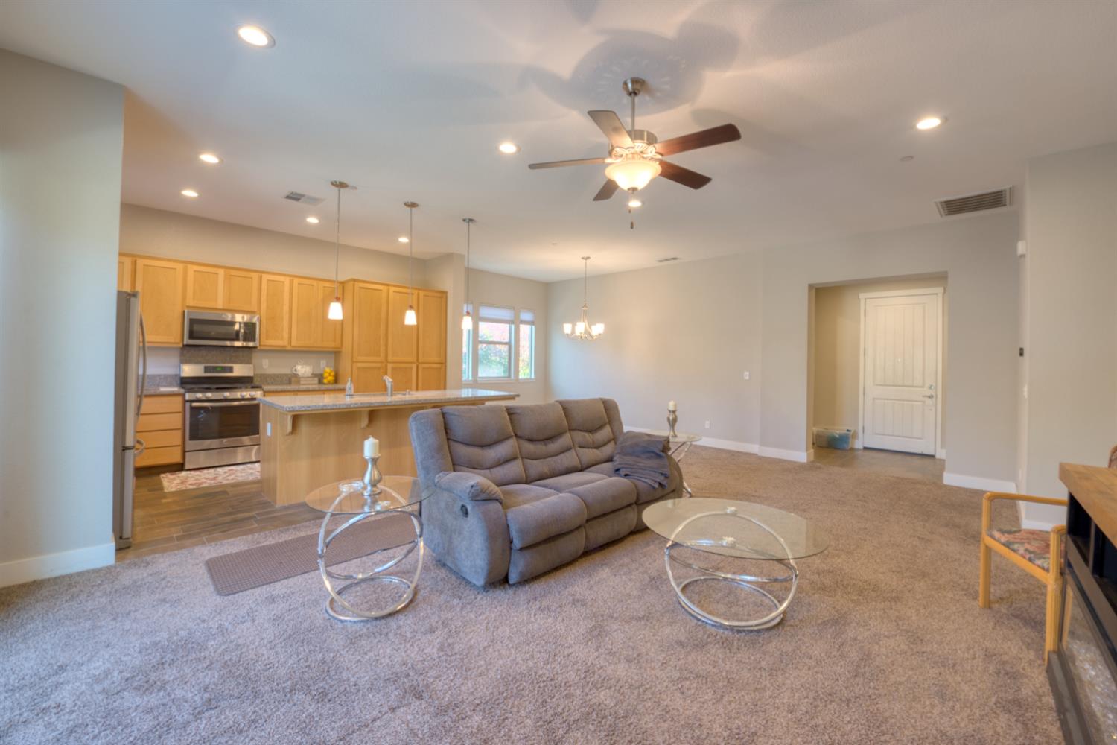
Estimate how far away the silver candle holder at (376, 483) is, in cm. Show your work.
Edges: (366, 458), (381, 511)
Real size ≈ 29.8 cm
Size in the image = sqrt((381 - 366)^2 + (511 - 458)^2) = 55 px
Focal length ≈ 430 px
Depth = focal length * real size / size in the image = 430 * 29.8 / 55 = 233.0 cm
